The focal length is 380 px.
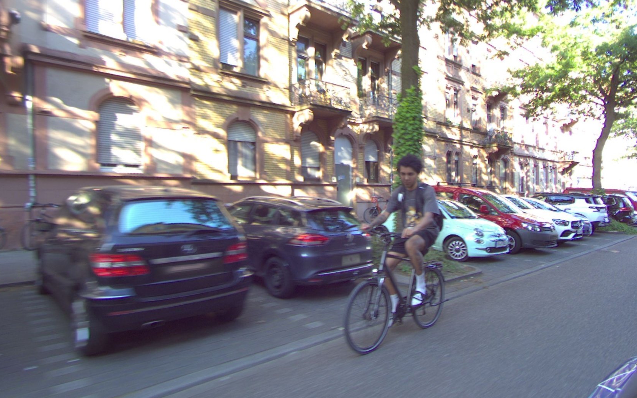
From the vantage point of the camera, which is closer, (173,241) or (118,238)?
(118,238)

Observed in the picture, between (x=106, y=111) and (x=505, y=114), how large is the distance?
2682 cm

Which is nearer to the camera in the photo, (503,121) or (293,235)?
(293,235)

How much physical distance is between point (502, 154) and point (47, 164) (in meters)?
26.4

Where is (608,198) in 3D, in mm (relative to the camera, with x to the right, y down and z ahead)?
(13131, -21, 17722)

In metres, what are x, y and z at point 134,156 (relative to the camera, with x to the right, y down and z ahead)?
(-5.34, -1.18, 10.79)

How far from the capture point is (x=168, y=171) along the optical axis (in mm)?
11263

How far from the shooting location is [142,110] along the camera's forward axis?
1089 centimetres

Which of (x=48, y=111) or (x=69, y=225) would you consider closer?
(x=69, y=225)

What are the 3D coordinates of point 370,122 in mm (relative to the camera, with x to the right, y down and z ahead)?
(2266, -3245, 16735)

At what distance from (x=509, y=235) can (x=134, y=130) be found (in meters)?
10.4

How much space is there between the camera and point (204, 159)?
12081 mm

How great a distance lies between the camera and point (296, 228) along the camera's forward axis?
5580mm

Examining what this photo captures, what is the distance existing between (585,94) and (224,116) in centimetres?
1898

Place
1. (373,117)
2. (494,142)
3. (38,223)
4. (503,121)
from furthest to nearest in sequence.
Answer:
1. (503,121)
2. (494,142)
3. (373,117)
4. (38,223)

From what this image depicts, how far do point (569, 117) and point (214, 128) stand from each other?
35309 mm

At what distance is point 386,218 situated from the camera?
14.7 feet

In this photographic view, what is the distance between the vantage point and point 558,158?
116ft

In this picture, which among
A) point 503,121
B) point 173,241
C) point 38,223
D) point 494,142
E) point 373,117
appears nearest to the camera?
point 173,241

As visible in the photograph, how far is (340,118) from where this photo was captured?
15317mm

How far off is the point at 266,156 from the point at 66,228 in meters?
9.47

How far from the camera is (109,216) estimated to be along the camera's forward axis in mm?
3546

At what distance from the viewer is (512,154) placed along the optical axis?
28601 millimetres
